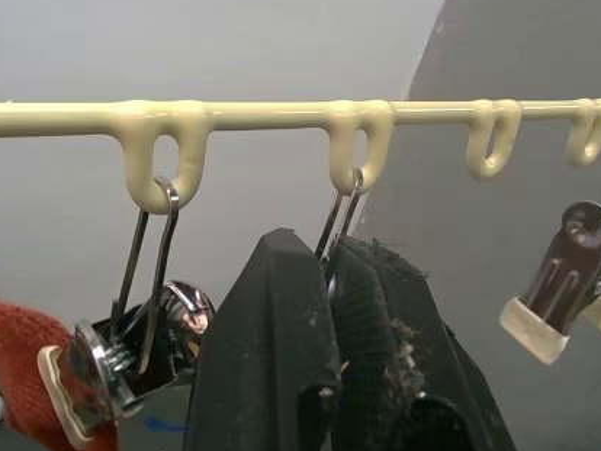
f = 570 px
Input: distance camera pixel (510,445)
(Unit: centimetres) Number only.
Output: 6.6
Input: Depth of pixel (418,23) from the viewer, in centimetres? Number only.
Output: 96.8
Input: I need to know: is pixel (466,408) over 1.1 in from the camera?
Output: yes
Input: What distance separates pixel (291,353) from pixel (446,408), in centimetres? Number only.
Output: 1.8
